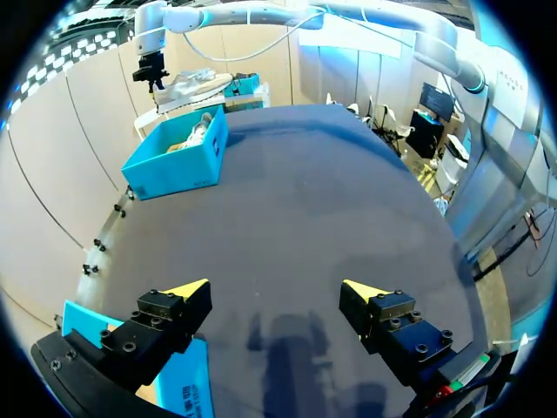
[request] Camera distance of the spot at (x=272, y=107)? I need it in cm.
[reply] 93.7 centimetres
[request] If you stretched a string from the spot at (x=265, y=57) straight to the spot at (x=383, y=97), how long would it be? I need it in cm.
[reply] 155.6 centimetres
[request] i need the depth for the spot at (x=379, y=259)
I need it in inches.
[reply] 13.0 inches
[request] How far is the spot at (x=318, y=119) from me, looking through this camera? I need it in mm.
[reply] 787 millimetres
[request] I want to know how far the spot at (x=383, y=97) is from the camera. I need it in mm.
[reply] 1718 millimetres
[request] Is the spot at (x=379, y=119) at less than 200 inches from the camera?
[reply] yes
